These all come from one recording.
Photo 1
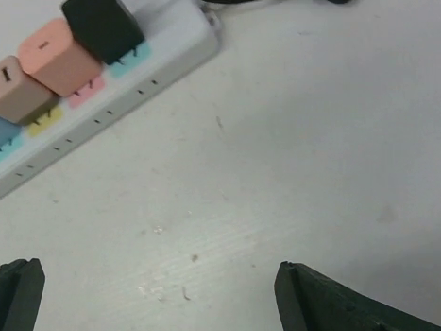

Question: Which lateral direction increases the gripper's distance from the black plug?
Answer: right

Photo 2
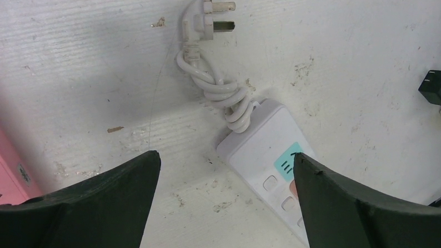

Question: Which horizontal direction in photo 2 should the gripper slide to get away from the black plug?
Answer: left

